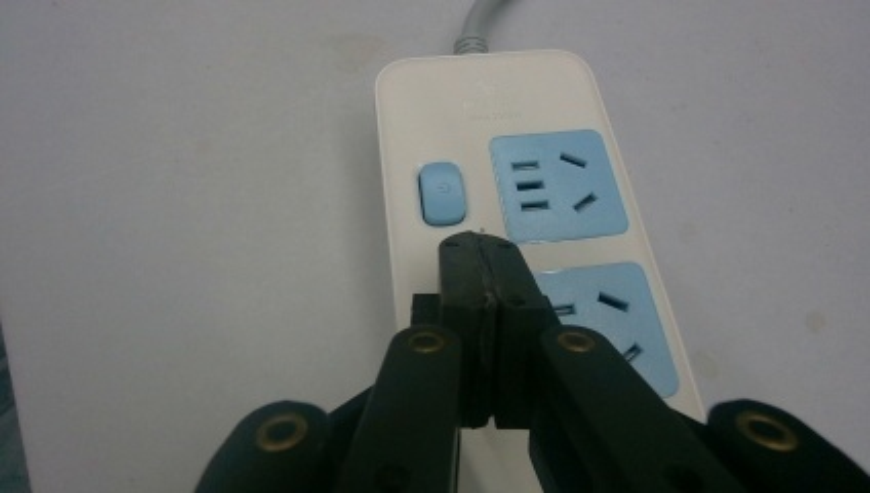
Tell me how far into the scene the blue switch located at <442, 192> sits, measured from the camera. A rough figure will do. 12 centimeters
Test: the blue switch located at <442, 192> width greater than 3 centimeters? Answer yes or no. No
